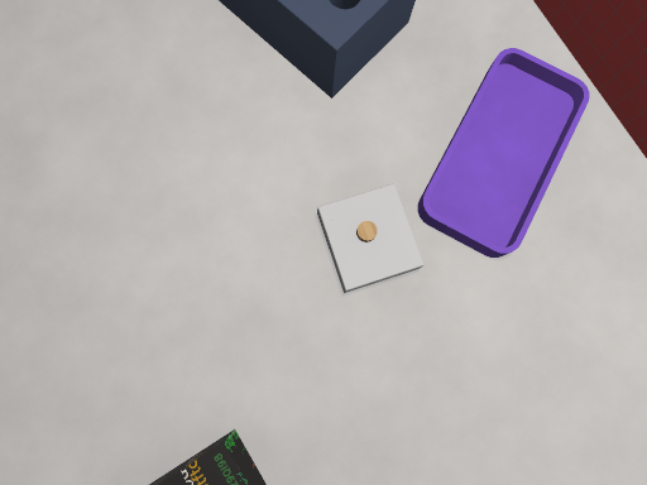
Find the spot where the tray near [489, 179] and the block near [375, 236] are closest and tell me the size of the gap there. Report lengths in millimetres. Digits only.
16
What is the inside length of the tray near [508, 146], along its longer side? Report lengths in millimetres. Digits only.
157
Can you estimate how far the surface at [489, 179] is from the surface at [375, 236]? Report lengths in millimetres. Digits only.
112
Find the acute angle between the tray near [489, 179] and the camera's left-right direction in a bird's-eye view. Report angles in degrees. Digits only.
61
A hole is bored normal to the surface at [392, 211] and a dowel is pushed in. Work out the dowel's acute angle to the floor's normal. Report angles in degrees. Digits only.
0
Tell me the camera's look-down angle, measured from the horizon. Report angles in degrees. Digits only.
79
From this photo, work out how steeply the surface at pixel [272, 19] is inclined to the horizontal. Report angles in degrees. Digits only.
90
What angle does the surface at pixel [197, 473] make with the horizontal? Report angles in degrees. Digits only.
0
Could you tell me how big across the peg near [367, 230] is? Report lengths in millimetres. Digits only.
15
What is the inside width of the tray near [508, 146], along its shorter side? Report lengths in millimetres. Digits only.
74
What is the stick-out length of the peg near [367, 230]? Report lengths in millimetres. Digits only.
7
